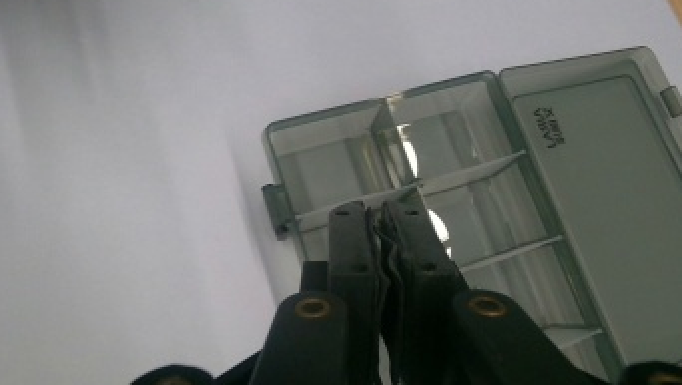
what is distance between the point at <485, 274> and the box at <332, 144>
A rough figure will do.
118 millimetres
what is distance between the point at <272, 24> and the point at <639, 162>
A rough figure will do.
250 millimetres
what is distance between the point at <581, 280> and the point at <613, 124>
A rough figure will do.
123 millimetres
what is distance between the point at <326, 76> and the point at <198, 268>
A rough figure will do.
138 millimetres
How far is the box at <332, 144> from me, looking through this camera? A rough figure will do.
259 millimetres
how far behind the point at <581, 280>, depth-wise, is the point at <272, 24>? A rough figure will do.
62 millimetres
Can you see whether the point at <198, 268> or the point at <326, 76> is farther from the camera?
The point at <326, 76>
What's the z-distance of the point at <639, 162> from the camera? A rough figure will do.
279 millimetres
